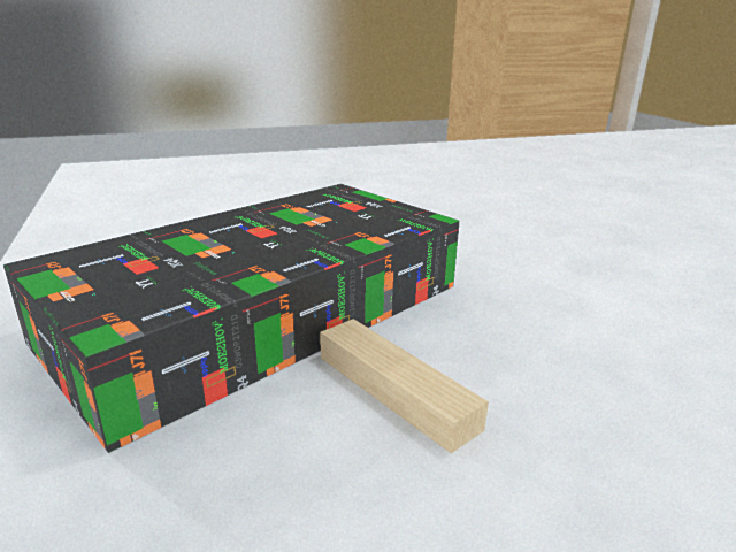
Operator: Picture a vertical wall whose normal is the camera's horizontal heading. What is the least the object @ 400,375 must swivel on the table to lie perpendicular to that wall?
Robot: ~41 degrees
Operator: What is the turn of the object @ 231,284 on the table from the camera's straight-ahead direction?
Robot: ~45 degrees
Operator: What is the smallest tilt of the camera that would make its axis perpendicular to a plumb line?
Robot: ~25 degrees
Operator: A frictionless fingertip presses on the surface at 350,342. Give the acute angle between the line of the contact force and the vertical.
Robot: ~0 degrees
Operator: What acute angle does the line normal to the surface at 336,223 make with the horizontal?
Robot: ~90 degrees
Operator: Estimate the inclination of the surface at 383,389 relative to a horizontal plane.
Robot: ~90 degrees
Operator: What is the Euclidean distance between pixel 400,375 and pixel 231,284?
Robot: ~4 in
